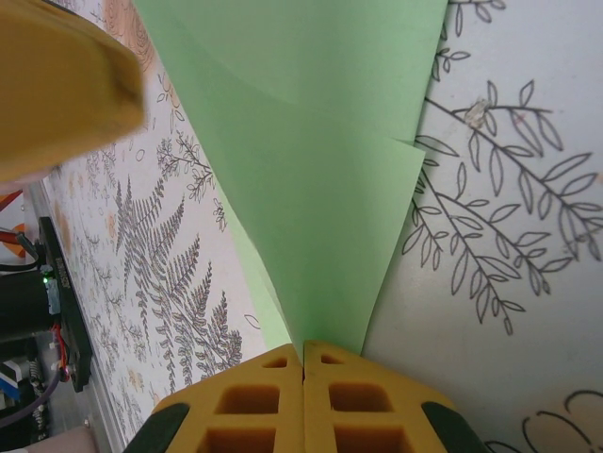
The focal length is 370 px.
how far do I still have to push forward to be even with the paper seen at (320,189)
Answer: 0.4 inches
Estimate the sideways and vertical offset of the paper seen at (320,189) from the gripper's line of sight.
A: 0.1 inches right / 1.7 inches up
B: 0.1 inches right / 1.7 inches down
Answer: A
